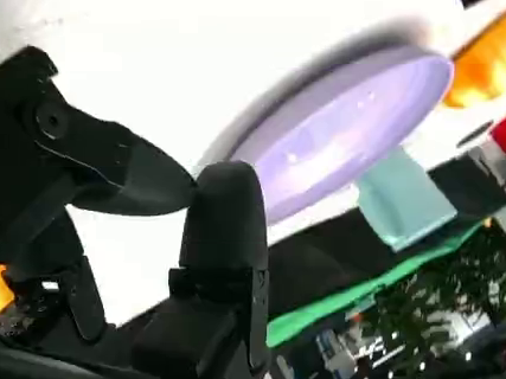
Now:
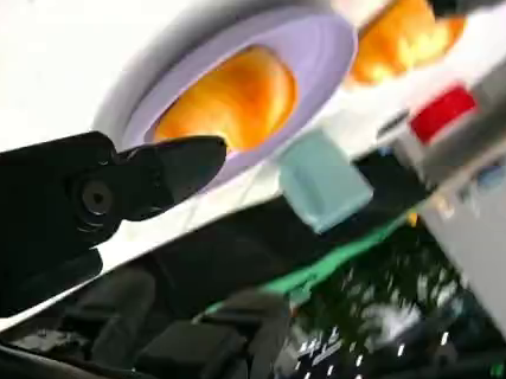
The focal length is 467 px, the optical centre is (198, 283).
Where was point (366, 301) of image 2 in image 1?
[432, 305]
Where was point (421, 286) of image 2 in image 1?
[493, 290]
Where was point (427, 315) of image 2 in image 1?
[499, 320]
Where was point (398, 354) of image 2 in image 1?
[466, 361]
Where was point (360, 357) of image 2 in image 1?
[424, 362]
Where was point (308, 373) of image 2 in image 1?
[367, 377]
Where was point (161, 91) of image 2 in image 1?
[263, 138]
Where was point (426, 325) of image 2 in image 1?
[497, 330]
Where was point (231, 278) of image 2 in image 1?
[298, 289]
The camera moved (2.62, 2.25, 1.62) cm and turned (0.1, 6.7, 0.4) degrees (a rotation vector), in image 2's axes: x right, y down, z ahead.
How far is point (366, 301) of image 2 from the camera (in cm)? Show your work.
Same point in image 1: (432, 305)
Lens distortion: small
Corrected for the turn = (432, 305) rotated by (-0.1, -6.7, -0.4) degrees = (367, 303)
Parallax in y = 303 − 301 = 2 px, too small to triangulate
Depth by eye ≈ 474.6 cm
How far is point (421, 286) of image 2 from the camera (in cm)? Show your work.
Same point in image 1: (493, 290)
Lens distortion: small
Corrected for the turn = (493, 290) rotated by (-0.1, -6.7, -0.4) degrees = (422, 289)
Parallax in y = 289 − 286 = 3 px, too small to triangulate
Depth by eye ≈ 450.4 cm
